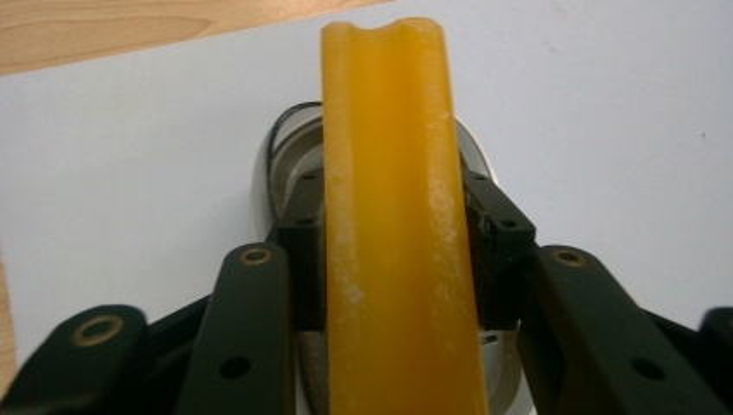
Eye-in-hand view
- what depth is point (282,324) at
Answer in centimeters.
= 6.0
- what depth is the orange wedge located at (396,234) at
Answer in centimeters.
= 8.3
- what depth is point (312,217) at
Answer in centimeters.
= 8.8
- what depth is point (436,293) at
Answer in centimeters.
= 8.0
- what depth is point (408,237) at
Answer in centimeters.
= 8.3
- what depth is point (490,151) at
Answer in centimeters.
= 19.8
